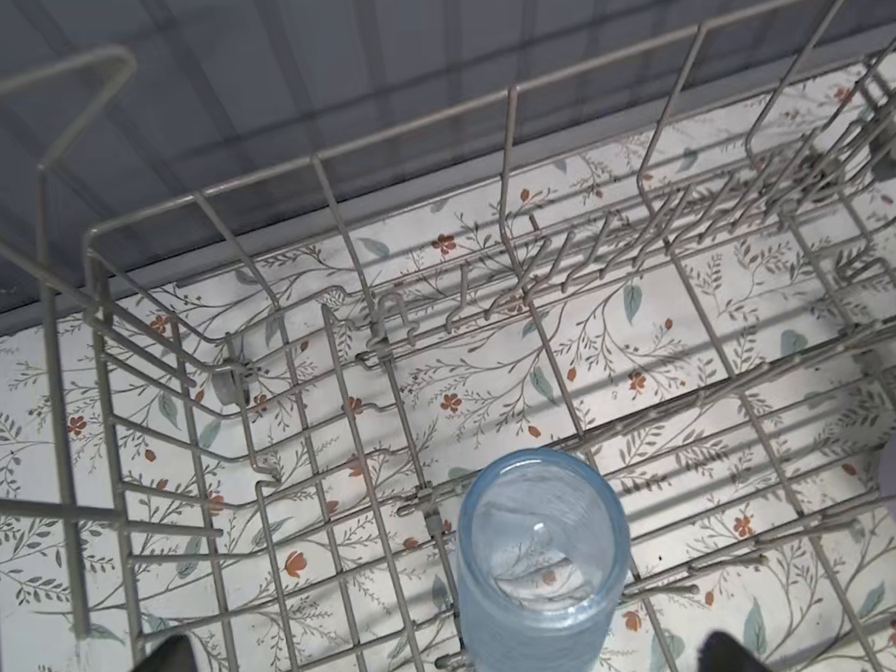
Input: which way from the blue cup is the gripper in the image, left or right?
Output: left
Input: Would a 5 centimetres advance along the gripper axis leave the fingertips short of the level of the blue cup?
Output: yes
